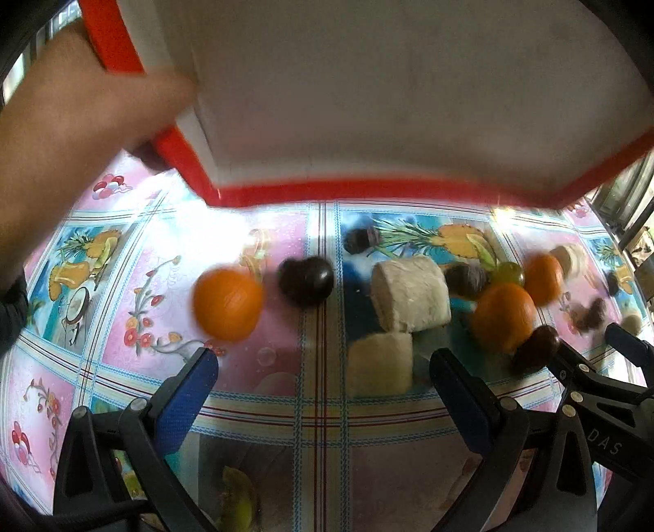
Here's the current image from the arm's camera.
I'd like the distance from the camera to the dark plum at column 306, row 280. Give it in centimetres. Roughly 11.7 cm from the viewpoint.
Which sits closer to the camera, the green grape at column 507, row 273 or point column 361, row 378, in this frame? Point column 361, row 378 is nearer.
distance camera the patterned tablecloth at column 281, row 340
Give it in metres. I'd estimate 0.119 m.
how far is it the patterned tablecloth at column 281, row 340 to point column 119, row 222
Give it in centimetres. Just about 19.0 cm.
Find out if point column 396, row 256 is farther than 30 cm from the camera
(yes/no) no
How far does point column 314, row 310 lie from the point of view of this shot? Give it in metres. It's about 0.129 m away.
